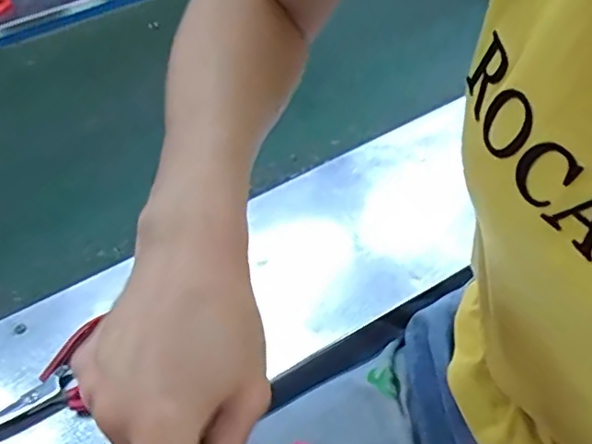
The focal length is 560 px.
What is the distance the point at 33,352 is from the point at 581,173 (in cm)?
51.1

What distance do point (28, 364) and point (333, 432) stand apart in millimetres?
300

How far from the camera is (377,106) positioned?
94.7cm

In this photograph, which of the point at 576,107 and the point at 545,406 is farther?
the point at 545,406

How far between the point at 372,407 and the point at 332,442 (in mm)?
45

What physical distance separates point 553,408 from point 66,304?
467 millimetres

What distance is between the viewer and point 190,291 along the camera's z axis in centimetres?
22.2

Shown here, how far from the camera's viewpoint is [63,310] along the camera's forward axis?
56.8 cm

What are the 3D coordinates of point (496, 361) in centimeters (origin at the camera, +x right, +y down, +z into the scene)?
(13.1, 9.2, 35.3)

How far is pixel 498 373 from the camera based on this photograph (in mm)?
360

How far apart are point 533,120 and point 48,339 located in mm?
496

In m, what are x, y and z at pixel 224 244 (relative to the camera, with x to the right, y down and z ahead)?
(-0.030, 0.011, 0.242)

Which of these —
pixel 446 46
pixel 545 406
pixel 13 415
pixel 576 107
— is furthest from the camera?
pixel 446 46

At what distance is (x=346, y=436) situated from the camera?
1.456ft

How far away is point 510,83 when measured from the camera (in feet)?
0.698

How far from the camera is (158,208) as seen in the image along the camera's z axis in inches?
9.93

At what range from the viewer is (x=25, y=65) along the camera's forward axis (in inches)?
42.70

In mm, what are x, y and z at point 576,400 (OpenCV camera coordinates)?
(143, 91, 272)

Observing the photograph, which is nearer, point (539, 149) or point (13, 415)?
point (539, 149)

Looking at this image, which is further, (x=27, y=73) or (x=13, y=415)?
(x=27, y=73)

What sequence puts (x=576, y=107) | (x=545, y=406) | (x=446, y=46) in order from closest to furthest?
(x=576, y=107) → (x=545, y=406) → (x=446, y=46)

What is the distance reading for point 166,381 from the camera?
0.204 metres

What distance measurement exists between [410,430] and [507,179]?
285mm
